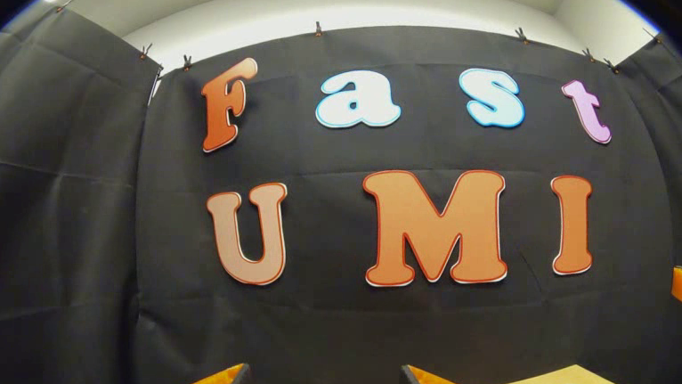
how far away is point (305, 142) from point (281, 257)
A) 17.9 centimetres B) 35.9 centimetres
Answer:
B)
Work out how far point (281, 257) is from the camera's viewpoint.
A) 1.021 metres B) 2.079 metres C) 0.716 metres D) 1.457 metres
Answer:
C)
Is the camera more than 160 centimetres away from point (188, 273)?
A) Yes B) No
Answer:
B)
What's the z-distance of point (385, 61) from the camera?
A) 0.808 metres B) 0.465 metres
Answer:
A)
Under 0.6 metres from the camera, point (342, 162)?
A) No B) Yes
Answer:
A)
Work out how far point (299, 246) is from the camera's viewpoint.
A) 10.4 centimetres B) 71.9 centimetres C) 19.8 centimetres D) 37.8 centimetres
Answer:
B)
